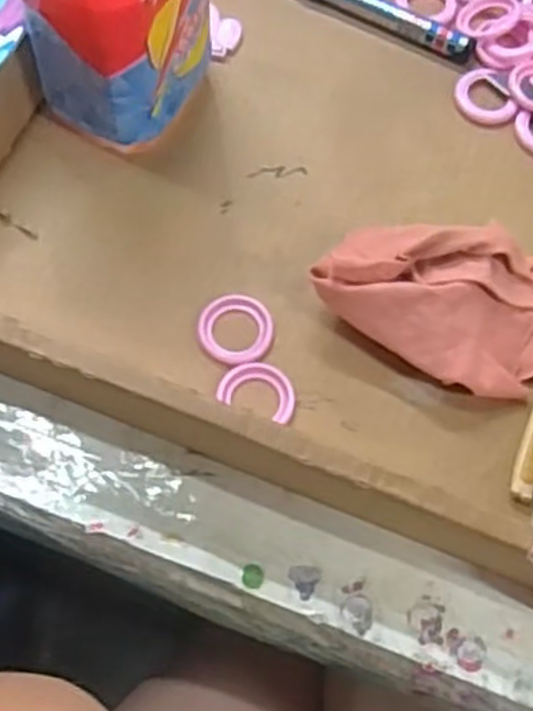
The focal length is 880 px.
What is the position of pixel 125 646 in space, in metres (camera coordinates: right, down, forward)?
(-0.163, 0.335, 1.028)

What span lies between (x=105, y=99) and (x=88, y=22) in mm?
50

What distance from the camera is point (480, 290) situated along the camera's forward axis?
0.423 m

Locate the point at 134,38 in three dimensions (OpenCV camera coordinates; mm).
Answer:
(-62, -149, 414)

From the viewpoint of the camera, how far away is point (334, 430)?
0.429 metres

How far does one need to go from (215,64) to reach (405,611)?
322 mm

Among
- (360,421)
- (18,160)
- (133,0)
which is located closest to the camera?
(133,0)

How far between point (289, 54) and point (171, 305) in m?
0.177

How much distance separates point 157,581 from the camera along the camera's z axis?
0.408 meters

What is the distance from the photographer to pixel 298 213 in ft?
1.572

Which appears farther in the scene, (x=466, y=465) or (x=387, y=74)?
(x=387, y=74)

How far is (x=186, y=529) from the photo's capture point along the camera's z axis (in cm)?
41.2

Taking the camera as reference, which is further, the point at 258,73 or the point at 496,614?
the point at 258,73

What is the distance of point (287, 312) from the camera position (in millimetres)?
453

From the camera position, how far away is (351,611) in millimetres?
402

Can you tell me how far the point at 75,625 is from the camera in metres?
1.033

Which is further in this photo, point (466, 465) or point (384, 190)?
point (384, 190)

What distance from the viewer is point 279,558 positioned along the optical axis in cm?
41.1

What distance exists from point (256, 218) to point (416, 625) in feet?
0.733

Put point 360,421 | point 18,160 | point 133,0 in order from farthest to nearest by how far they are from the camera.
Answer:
point 18,160 → point 360,421 → point 133,0

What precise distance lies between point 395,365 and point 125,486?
145mm

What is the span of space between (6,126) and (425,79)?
240 mm

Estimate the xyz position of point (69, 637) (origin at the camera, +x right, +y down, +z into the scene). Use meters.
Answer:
(-0.228, 0.326, 1.030)
